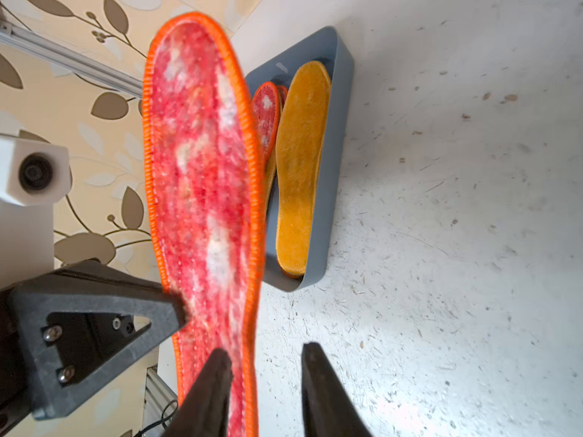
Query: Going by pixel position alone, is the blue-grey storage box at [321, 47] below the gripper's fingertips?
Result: No.
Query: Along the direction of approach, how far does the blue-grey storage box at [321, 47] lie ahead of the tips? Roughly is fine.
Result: Roughly 284 mm.
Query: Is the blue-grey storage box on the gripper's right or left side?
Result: Pretty sure it's right.
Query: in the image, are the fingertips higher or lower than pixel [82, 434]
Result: The fingertips are higher in the image.
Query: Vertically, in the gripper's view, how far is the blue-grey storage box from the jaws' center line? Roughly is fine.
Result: Approximately 124 mm up.
